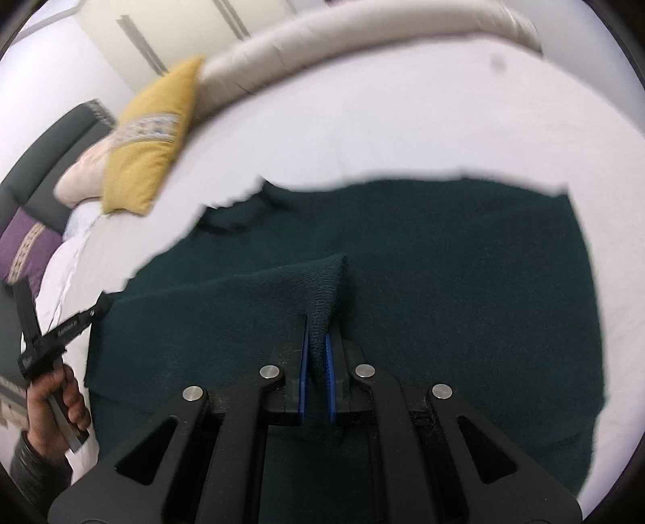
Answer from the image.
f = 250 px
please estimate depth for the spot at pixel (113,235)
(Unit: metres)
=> About 0.445 m from the camera.
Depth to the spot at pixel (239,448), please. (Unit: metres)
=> It's 0.048 m away.
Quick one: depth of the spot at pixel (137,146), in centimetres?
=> I'd estimate 45.1 cm.
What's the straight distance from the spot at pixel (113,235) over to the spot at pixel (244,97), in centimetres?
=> 48.8 cm or so.
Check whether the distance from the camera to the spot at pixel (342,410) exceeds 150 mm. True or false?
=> False.
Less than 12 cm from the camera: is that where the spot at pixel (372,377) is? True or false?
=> True.
